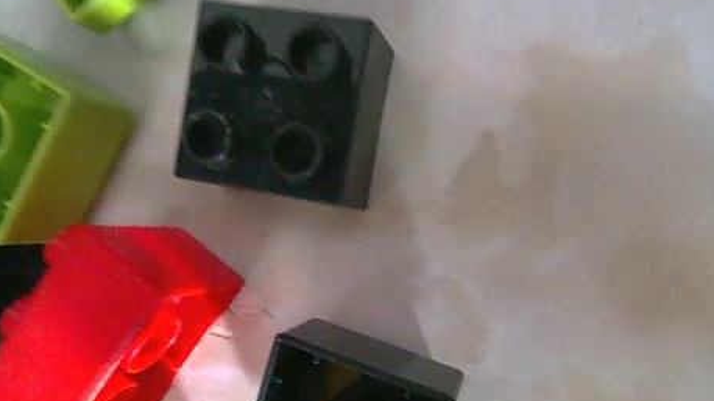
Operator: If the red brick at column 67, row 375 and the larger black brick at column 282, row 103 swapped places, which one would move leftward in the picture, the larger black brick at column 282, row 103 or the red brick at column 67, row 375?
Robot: the larger black brick
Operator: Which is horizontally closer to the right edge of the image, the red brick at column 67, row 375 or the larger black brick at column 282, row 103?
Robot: the larger black brick
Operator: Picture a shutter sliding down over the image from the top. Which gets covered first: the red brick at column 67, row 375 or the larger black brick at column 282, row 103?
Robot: the larger black brick
